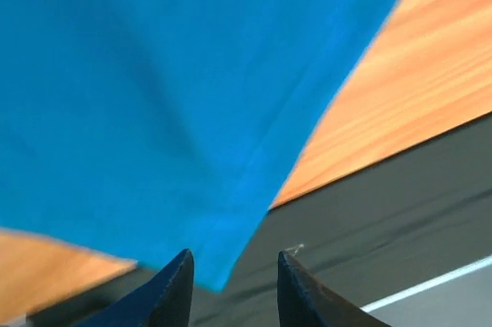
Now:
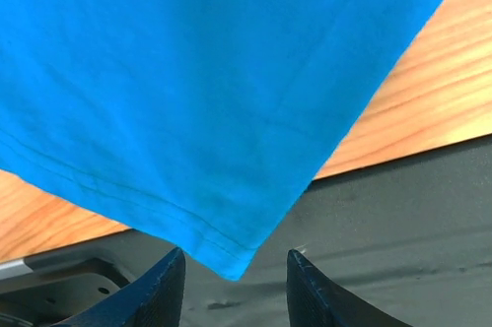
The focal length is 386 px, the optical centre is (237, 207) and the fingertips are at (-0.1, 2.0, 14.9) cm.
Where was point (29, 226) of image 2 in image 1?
[38, 281]
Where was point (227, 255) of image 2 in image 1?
[213, 270]
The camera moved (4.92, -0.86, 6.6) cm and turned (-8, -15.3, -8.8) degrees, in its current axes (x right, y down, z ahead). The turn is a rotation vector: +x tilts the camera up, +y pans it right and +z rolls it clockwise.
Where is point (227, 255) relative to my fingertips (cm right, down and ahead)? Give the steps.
In image 1: (213, 270)
Lens distortion: small
Corrected for the turn = (213, 270) rotated by (8, 15.3, 8.8) degrees = (311, 220)
Parallax in x = 311 - 227 = 84 px
Pixels from centre = 311 - 237 = 74 px
Depth = (focal length * move right - pixels from centre * move ahead) / parallax = (386 * 4.92 - 74 * 6.6) / 84 = (1899.12 - 488.4) / 84 = 1410.72 / 84 = 16.8 cm
Right of the camera = (x - centre x) * depth / focal length = (227 - 237) * 16.8 / 386 = -0.4 cm
Down from the camera = (y - centre y) * depth / focal length = (255 - 207) * 16.8 / 386 = 2.1 cm
From the fingertips = (right, down, depth) - fingertips = (-0.4, 2.1, 16.8) - (-0.1, 2.0, 14.9) = (-0.3, 0.1, 1.9) cm
Would the fingertips close on that exact spot? maybe
